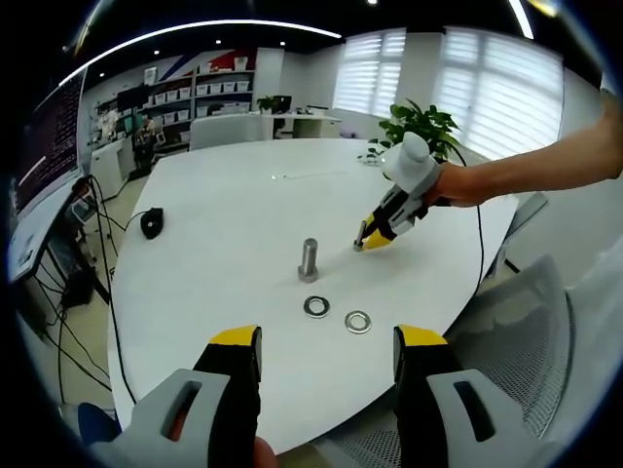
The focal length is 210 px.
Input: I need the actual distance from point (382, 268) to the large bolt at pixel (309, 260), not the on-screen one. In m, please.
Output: 0.141 metres
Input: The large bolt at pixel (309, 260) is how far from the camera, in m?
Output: 0.287 metres
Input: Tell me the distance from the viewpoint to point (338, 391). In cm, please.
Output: 18.3 centimetres
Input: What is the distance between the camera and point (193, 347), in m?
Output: 0.192 metres
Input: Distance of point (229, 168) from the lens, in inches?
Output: 26.1 inches
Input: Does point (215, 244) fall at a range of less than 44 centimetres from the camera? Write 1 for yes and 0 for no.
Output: 1
